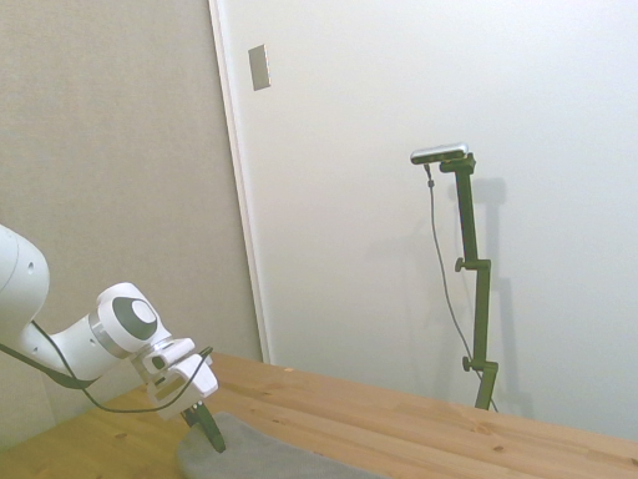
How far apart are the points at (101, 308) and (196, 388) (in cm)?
19.9
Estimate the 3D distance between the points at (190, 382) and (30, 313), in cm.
28.8
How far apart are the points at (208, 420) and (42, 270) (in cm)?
40.4
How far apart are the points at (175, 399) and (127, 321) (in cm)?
19.3
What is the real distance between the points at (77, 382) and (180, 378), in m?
0.162
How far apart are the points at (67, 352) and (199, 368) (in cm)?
20.8
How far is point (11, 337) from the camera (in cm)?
65.0
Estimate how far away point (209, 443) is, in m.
0.892
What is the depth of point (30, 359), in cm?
71.7
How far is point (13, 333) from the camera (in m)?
0.642
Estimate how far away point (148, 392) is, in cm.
94.4
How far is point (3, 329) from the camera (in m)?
0.626
